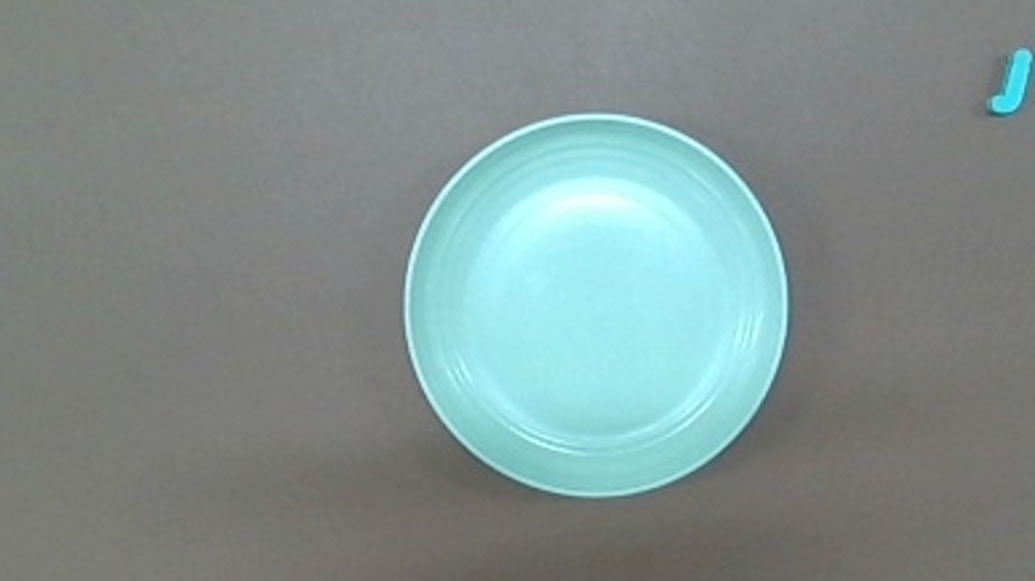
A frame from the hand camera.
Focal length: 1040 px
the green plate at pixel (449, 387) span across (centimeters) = 19.7
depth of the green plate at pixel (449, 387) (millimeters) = 545
